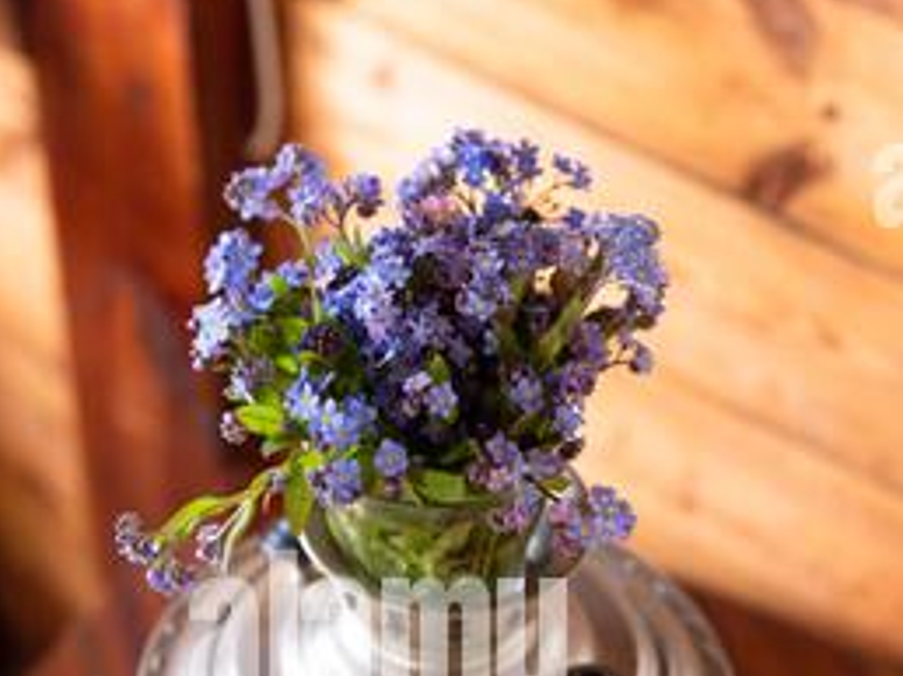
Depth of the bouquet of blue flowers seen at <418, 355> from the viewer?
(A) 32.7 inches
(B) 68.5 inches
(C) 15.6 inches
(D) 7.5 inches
A

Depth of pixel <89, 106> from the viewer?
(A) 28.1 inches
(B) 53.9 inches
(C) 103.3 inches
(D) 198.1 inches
B

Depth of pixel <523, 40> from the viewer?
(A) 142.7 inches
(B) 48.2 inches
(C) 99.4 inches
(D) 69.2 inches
B

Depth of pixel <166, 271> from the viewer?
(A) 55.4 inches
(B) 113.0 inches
A

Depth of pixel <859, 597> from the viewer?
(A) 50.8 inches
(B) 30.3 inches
A

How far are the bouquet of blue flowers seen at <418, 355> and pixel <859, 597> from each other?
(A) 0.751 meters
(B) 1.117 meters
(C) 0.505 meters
C

